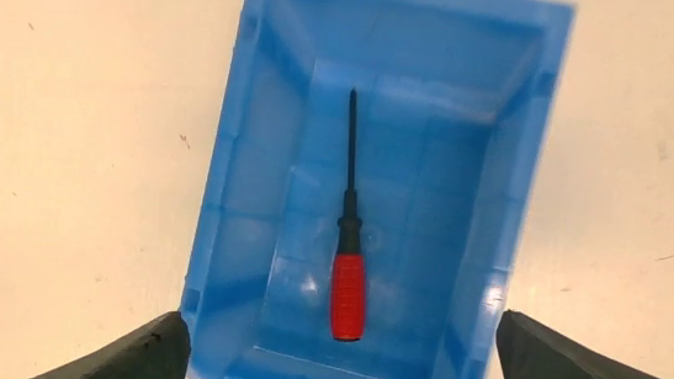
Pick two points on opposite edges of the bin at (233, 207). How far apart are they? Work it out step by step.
Physical span ≈ 14.6 cm
Opposite edges: (210, 167), (517, 234)
Span in the image = √((517 - 210)² + (234 - 167)²) = 314 px
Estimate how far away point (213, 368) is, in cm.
30.0
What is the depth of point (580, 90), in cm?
34.0
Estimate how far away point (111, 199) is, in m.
0.39
